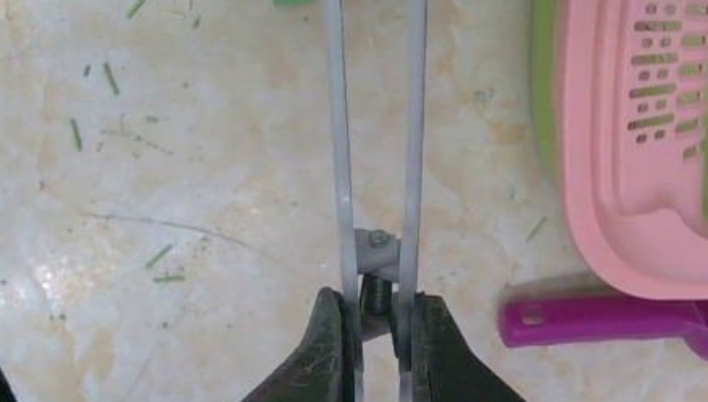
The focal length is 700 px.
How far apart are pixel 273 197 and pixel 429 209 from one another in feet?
0.27

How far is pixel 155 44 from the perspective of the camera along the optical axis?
323mm

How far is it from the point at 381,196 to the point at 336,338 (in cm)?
25.5

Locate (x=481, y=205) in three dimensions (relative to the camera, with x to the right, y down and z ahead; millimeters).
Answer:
(71, 3, 380)

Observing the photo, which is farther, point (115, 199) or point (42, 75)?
point (115, 199)

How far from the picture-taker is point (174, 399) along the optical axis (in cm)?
37.0

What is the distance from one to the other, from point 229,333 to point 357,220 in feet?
0.29

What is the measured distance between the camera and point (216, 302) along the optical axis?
0.36 m

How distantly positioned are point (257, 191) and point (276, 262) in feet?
0.13

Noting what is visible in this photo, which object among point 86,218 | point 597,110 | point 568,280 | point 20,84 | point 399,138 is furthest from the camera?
point 568,280

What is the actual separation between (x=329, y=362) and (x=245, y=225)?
0.26 metres

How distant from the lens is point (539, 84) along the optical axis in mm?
342

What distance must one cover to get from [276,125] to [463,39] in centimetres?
10.4

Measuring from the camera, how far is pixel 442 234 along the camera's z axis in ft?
1.24

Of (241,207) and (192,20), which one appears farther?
(241,207)

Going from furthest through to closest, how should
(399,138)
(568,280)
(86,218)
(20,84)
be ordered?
(568,280), (399,138), (86,218), (20,84)

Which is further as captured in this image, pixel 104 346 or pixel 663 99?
pixel 104 346

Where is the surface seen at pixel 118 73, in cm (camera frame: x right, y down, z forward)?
(-10.5, -5.7, 32.3)

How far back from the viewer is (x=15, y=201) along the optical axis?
32.8cm

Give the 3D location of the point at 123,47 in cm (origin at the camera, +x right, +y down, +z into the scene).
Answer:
(-10.2, -6.8, 32.1)

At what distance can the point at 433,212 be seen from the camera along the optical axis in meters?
0.37

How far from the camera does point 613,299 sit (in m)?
0.39

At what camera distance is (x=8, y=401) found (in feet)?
1.16
